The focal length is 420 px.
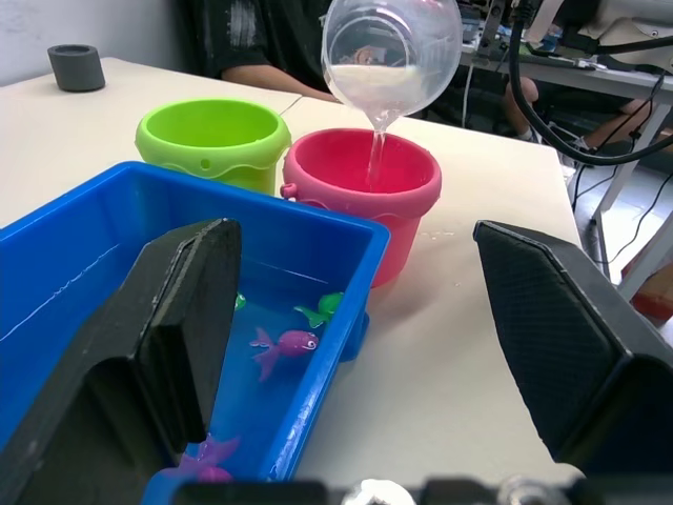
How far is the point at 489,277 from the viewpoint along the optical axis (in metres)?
0.092

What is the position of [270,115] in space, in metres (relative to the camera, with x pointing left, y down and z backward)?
(0.055, -0.116, -0.356)

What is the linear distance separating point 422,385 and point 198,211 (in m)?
0.194

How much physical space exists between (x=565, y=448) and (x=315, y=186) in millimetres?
231

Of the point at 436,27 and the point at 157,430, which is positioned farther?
the point at 436,27

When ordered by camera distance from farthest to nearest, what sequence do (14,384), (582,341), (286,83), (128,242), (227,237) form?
1. (286,83)
2. (128,242)
3. (14,384)
4. (227,237)
5. (582,341)

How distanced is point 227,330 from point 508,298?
58mm

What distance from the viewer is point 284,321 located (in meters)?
0.278

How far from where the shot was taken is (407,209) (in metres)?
0.280

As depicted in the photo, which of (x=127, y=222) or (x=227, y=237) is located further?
(x=127, y=222)

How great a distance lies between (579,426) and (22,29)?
2.862ft

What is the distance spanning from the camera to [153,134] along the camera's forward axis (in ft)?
1.060

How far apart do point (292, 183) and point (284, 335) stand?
105mm

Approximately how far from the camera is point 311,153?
1.112 ft

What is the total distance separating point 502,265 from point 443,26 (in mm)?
232

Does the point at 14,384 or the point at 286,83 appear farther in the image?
the point at 286,83

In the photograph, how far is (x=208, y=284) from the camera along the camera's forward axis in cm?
7.0

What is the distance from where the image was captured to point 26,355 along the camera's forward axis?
0.777 feet

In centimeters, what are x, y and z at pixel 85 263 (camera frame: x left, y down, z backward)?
(16.6, 1.0, -27.1)

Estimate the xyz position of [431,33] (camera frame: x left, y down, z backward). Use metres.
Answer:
(-0.064, -0.142, -0.267)

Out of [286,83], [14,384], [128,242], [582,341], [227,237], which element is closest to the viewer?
[582,341]

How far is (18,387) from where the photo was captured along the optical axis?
0.227 meters

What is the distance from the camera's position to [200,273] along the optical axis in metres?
0.066
